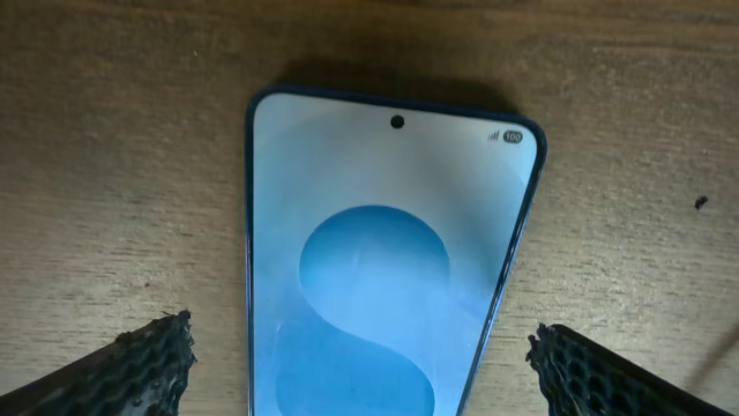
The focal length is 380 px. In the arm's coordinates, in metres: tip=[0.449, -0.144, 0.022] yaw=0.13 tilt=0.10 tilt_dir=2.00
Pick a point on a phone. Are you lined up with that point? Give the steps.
Phone: at (381, 266)
Where the gripper would land: (368, 302)
Gap right in the image ≈ 0.004 m
Gap up in the image ≈ 0.013 m
Image right, in the arm's axes = (cos(yaw), sin(yaw)) = (cos(0.13), sin(0.13)) = (0.992, 0.130)
Image up, in the arm's axes = (-sin(yaw), cos(yaw)) = (-0.130, 0.992)
Move = gap right · image right + gap up · image up = 0.004 · (0.992, 0.130) + 0.013 · (-0.130, 0.992) = (0.002, 0.013) m
Goal = tip + move = (0.449, -0.144) + (0.002, 0.013) = (0.451, -0.131) m
Distance to move = √(0.002² + 0.013²) = 0.013 m
Lined up (within 0.02 m)? 0.013 < 0.02, so yes
